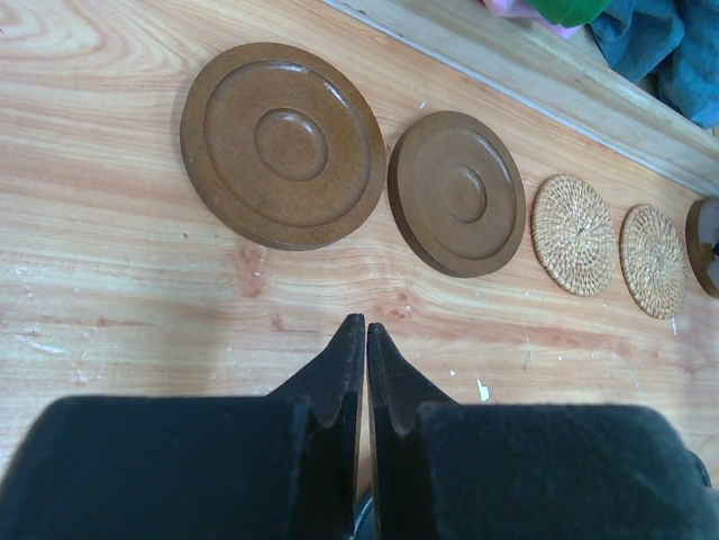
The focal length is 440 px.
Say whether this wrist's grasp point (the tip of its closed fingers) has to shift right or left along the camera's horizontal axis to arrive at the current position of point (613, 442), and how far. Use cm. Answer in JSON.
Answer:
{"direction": "right", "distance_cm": 1.9}

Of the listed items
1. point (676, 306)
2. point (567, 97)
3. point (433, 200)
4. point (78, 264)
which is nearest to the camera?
point (78, 264)

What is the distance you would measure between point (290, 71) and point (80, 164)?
11.1 cm

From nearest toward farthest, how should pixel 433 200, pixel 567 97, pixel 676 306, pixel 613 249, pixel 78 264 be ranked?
pixel 78 264 → pixel 433 200 → pixel 567 97 → pixel 613 249 → pixel 676 306

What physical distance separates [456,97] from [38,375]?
0.285 metres

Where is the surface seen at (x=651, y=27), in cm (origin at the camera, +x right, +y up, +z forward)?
(23.9, 20.6, 36.3)

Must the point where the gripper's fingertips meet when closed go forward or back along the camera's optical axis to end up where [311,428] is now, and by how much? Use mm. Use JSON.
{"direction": "back", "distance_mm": 108}

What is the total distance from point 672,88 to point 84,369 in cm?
50.3

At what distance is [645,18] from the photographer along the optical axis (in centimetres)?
36.3

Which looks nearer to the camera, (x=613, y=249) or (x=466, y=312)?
(x=466, y=312)

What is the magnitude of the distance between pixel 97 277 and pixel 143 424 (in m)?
0.179

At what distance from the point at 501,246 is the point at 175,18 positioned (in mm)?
229

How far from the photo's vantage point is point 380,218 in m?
0.259

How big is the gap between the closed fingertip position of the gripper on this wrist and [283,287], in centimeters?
8.6

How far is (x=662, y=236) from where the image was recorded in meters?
0.410

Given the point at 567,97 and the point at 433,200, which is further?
the point at 567,97

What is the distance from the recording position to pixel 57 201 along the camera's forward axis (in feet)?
0.590

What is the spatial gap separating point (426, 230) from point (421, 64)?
0.117 m

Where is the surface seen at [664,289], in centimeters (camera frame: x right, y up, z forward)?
(27.5, -1.4, 40.0)

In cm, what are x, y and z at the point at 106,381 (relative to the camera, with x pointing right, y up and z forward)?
(-10.8, -4.5, 18.0)

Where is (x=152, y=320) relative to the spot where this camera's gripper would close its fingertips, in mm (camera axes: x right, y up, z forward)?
(-93, -2, 42)

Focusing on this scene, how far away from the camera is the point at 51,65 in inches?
7.28

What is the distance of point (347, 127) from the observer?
244mm

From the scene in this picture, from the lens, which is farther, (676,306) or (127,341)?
(676,306)

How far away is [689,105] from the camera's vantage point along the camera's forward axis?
403 millimetres

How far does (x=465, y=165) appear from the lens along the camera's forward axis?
0.952ft

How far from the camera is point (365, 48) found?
0.270m
